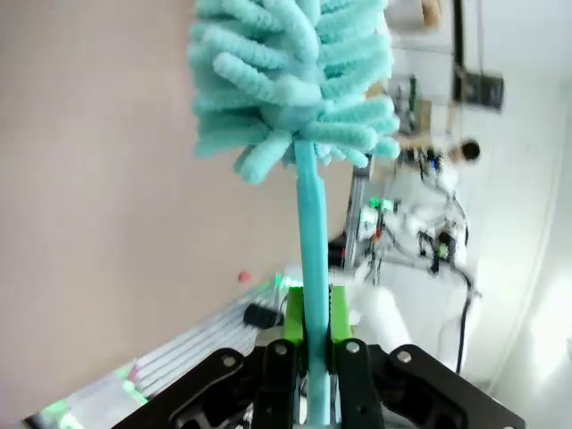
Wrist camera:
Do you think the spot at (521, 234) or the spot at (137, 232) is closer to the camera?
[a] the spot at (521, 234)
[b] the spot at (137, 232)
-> b
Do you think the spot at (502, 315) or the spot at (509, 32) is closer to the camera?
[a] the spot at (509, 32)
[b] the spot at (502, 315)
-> a
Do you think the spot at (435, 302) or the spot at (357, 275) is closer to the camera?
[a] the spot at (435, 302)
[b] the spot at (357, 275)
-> b
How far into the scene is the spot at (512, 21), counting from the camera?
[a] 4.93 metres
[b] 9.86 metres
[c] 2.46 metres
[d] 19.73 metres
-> c
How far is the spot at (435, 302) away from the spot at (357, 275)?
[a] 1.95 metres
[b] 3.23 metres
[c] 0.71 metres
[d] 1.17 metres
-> a
